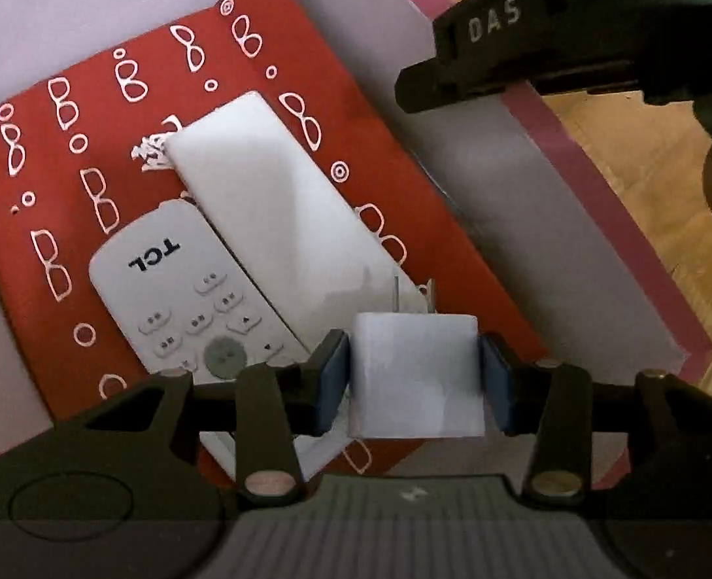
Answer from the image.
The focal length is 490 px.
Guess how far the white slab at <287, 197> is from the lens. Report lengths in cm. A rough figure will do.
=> 21 centimetres
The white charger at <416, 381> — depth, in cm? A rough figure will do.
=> 14 centimetres
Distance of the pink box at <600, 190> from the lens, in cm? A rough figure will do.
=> 15 centimetres
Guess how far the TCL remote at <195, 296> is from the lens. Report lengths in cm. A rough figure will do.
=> 19 centimetres
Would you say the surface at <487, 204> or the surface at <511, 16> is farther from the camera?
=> The surface at <487, 204>
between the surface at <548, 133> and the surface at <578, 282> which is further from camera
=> The surface at <578, 282>
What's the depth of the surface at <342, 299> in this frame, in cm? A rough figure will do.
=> 20 centimetres
